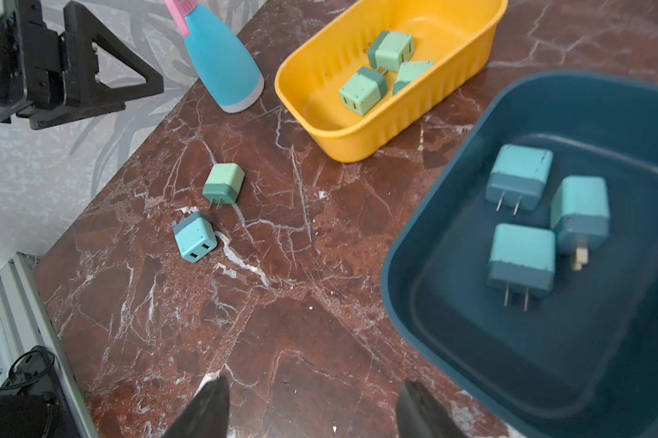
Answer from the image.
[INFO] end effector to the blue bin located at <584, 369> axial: 0.090 meters
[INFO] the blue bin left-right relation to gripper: right
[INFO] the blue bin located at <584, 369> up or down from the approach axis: down
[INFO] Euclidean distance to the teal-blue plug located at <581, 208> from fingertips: 0.243 meters
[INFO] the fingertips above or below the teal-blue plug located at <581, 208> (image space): below
